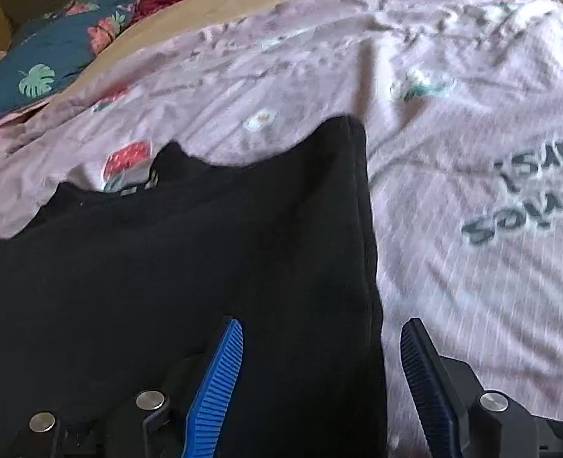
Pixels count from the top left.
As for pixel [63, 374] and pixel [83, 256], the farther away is pixel [83, 256].
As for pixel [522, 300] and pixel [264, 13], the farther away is pixel [264, 13].
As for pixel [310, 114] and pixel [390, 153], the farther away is pixel [310, 114].
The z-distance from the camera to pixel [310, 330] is one hundred forty-two millimetres.
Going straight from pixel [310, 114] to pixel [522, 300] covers two hundred twelve millimetres.
